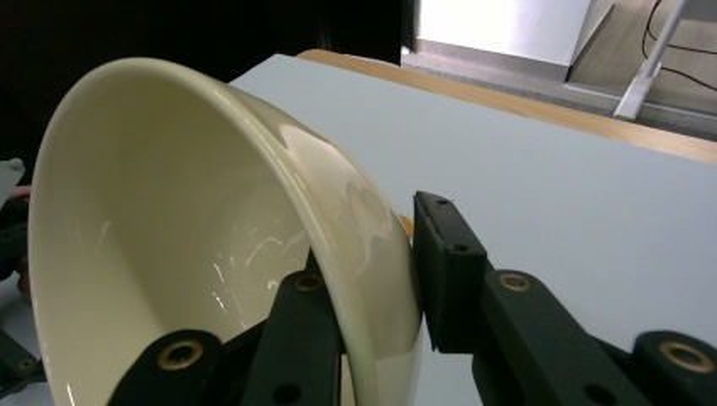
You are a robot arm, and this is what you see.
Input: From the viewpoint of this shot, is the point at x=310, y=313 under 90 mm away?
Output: Yes.
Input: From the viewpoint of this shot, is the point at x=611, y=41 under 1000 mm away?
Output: No.
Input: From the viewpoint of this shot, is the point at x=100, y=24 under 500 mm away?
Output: No.
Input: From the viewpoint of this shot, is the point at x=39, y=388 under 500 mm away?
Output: Yes.
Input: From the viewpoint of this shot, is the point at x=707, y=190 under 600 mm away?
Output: Yes.
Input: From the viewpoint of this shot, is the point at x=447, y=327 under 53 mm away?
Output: No.
